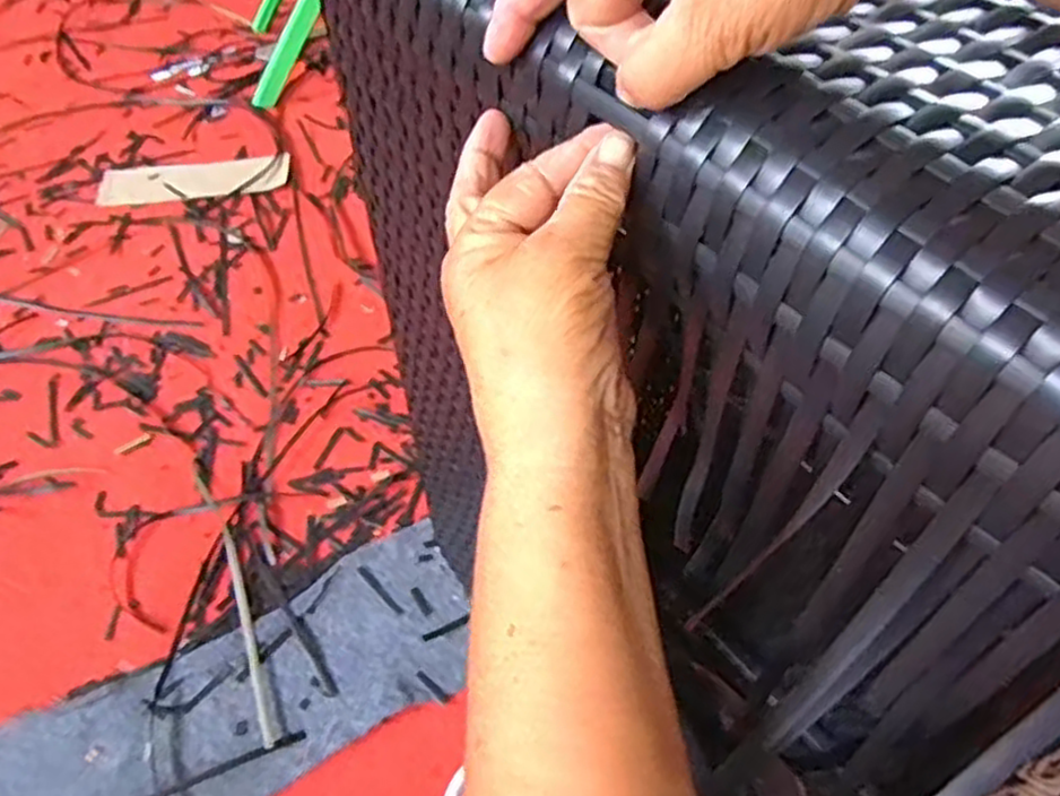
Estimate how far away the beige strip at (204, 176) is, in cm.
136.7
